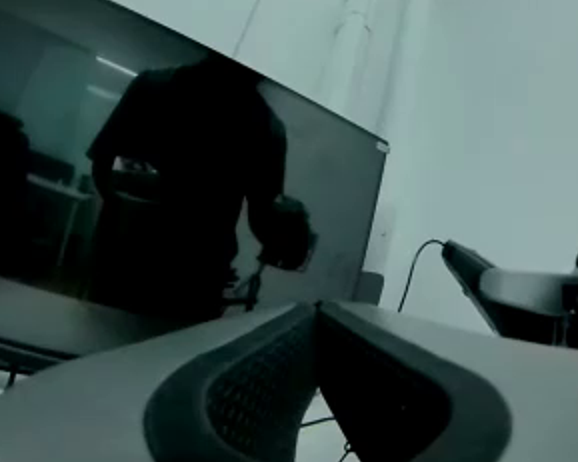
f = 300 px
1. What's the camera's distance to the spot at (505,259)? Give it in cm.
roughly 65.4 centimeters
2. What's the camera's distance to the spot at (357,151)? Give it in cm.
roughly 39.8 centimeters
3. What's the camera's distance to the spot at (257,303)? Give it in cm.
roughly 35.6 centimeters
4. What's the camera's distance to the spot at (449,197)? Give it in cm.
roughly 80.6 centimeters
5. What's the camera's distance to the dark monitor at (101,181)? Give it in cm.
roughly 25.9 centimeters
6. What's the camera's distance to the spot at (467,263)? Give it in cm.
roughly 24.4 centimeters
